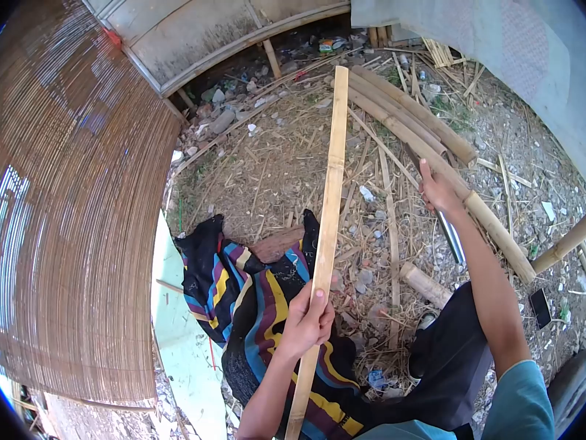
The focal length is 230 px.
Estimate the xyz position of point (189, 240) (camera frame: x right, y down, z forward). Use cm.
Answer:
(-54.2, 10.9, 109.1)

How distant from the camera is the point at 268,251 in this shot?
0.960m

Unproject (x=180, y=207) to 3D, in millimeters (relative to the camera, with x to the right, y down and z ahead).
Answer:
(-755, -76, 1370)

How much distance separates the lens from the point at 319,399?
35.6 centimetres

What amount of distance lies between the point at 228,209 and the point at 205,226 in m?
0.159

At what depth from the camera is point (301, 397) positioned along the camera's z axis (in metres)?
0.298

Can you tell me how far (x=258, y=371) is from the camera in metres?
0.338

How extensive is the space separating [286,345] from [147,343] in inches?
48.19

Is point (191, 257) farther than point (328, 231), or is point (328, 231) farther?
point (191, 257)

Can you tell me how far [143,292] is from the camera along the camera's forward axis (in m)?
1.066

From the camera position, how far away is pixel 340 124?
35.5cm

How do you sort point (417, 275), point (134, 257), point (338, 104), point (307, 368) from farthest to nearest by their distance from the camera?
point (134, 257) → point (417, 275) → point (338, 104) → point (307, 368)

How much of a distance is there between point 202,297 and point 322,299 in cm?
90.4

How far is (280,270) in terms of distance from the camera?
89.8 centimetres

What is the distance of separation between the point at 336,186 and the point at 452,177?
2.486 feet

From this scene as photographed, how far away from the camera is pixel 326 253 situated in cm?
32.6

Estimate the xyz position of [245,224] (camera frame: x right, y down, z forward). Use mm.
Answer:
(-246, 23, 1146)

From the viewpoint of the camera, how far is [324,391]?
0.395 meters

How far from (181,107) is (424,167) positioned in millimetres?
2330

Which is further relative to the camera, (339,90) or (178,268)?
(178,268)

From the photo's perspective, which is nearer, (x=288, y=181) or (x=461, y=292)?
(x=461, y=292)

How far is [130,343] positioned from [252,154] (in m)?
1.363

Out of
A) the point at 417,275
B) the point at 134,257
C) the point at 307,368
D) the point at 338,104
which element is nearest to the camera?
the point at 307,368
